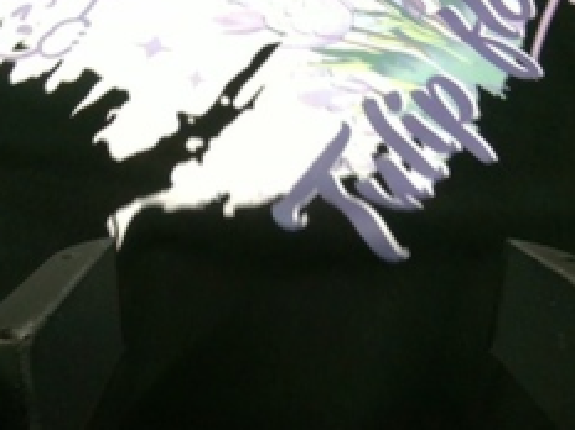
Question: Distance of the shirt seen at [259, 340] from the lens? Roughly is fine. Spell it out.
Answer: Five inches.

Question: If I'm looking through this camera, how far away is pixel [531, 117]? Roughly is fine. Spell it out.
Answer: Six inches.

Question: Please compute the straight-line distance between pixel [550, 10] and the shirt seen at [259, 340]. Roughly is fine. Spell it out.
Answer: Six inches.

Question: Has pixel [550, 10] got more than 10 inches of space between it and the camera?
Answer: Nope.

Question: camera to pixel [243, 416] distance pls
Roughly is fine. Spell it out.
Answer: Five inches.

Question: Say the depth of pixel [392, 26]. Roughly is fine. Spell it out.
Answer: Seven inches.

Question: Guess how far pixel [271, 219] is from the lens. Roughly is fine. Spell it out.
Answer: Six inches.

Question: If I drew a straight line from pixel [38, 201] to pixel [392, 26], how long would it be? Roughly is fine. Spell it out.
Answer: Five inches.

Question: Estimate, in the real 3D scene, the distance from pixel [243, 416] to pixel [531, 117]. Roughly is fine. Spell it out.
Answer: Five inches.

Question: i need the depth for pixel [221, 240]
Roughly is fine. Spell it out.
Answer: Five inches.

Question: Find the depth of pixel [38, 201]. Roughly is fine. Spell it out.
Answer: Six inches.

